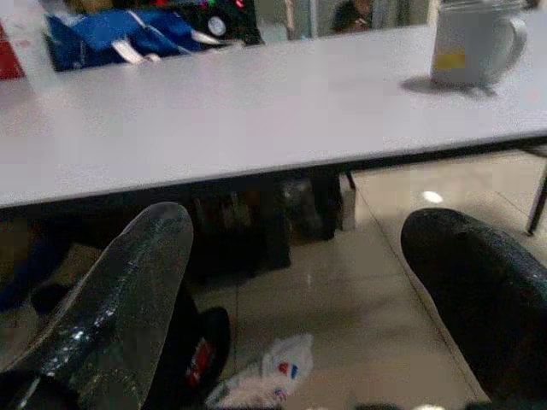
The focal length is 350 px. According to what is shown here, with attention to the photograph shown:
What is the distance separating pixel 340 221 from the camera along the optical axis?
4.256ft

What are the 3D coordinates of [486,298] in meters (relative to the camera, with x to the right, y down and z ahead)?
(0.043, 0.020, 0.071)

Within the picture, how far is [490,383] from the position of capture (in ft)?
0.232

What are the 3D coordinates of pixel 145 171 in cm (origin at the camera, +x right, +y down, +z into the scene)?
(-10.2, -2.2, 27.0)

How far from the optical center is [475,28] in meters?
0.368

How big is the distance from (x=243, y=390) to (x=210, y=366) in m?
0.093

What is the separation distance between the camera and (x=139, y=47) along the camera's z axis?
93.1cm

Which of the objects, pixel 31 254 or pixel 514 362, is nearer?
pixel 514 362

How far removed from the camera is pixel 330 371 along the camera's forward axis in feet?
2.804

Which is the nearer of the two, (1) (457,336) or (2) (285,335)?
(1) (457,336)

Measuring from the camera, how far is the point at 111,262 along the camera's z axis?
6.7cm

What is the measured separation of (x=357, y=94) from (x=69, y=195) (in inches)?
11.77

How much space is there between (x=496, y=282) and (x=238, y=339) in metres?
0.980

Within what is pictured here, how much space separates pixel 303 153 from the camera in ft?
0.881

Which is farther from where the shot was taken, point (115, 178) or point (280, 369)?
point (280, 369)

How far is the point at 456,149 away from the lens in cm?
26.4

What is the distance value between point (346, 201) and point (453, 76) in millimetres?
880
